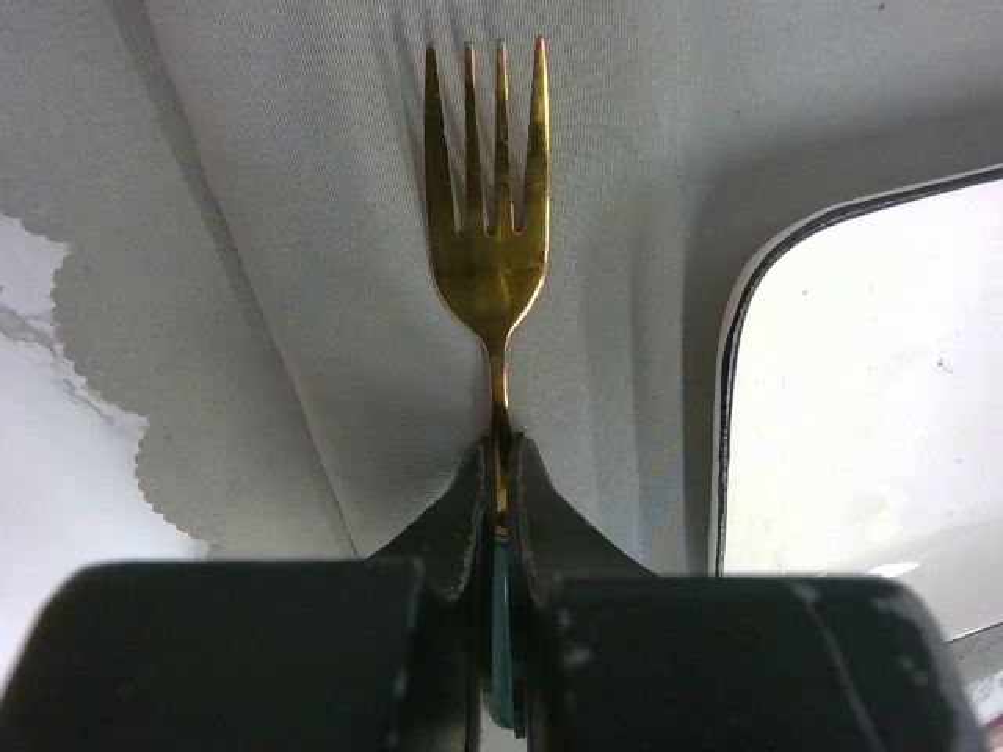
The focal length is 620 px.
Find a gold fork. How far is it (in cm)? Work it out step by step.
Pixel: (489, 270)
Edges: (438, 287), (541, 287)
Apparent size = 541 - 438 = 103 px
Real size ~ 2.1 cm
Distance = focal length * real size / apparent size = 620 * 2.1 / 103 = 12.6 cm
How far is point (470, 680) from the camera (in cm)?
5.8
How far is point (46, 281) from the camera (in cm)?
11.2
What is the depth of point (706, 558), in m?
0.188
